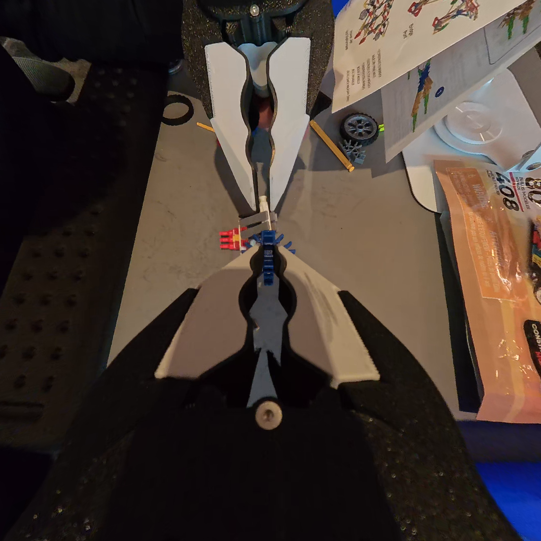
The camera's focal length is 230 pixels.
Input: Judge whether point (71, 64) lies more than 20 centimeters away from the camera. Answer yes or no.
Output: Yes
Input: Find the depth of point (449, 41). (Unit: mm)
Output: That's 129 millimeters.
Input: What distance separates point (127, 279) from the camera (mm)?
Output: I'd estimate 223 millimeters.
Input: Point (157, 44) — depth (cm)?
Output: Roughly 26.9 centimeters.
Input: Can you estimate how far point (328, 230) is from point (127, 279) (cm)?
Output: Estimated: 20.7 centimeters.
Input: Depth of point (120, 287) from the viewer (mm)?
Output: Looks like 216 millimeters.
